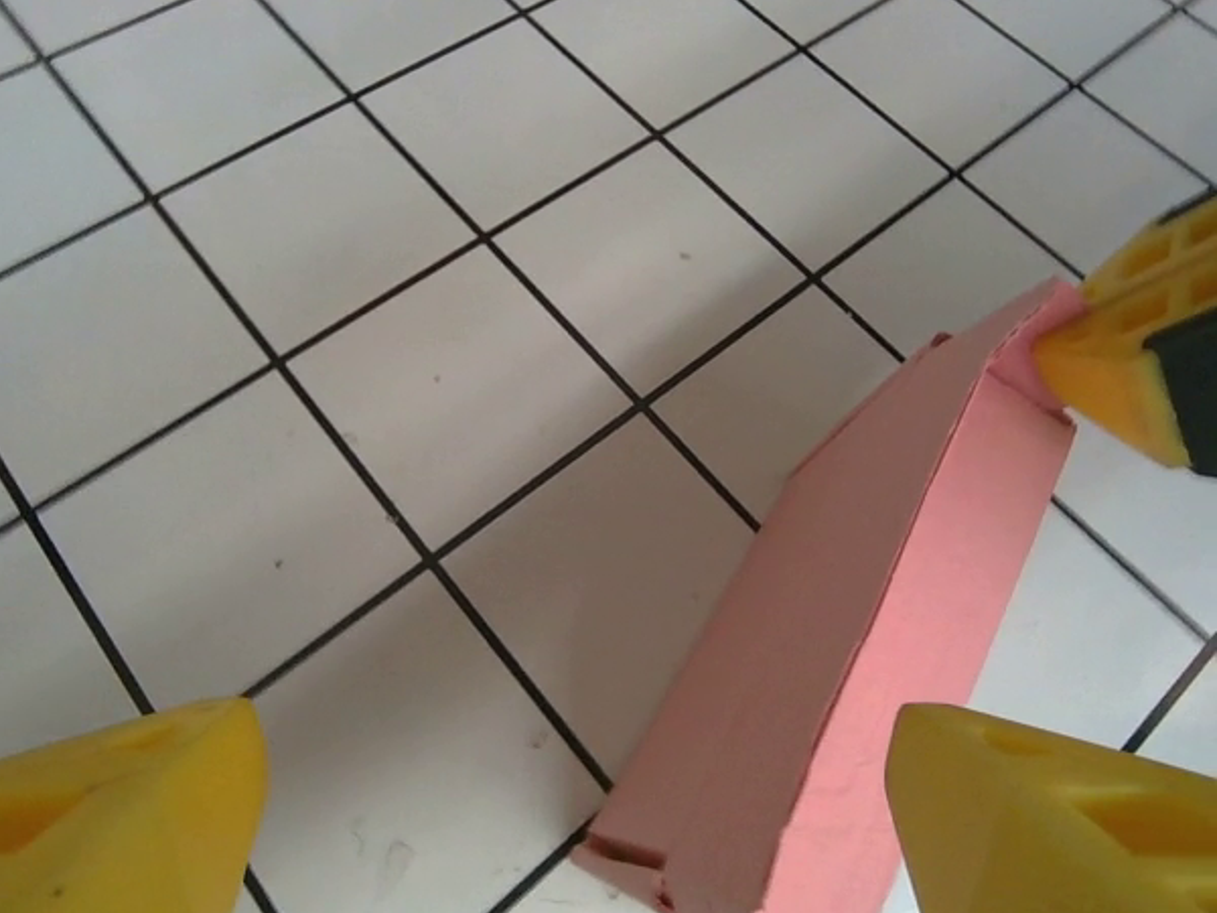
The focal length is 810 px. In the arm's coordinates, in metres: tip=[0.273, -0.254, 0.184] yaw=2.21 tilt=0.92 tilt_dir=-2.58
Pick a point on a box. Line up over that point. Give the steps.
Box: pixel (873, 627)
Where the gripper would land: (519, 805)
Offset right in the picture ≈ 0.064 m
Offset up in the picture ≈ 0.027 m
Picture right, in the arm's axes = (cos(yaw), sin(yaw)) = (cos(2.21), sin(2.21)) = (-0.597, 0.803)
Picture up, in the arm's axes = (-sin(yaw), cos(yaw)) = (-0.803, -0.597)
Move = offset right * picture right + offset up * picture up = 0.064 * (-0.597, 0.803) + 0.027 * (-0.803, -0.597) = (-0.060, 0.035) m
New position = tip + move = (0.273, -0.254) + (-0.060, 0.035) = (0.213, -0.219) m
Distance to move = sqrt((-0.060)^2 + 0.035^2) = 0.069 m
Lined up before moving (within 0.02 m)? 0.069 >= 0.02, so no
